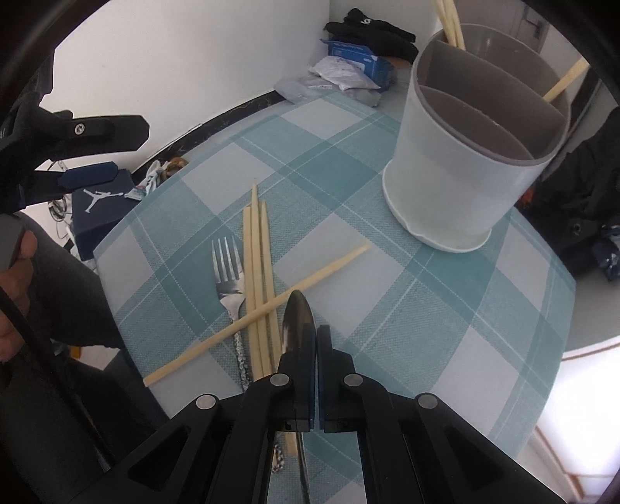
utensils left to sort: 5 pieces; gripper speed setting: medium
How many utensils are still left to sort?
5 pieces
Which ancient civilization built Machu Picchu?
The Inca
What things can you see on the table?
Chopsticks, a fork, a spoon, a white utensil holder and a checked tablecloth
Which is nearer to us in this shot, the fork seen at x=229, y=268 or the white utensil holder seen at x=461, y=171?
The white utensil holder.
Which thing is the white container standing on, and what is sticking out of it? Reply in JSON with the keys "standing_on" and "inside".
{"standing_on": "checked tablecloth", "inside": "chopsticks"}
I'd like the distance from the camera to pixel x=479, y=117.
About 94mm.
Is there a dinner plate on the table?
No, there isn't
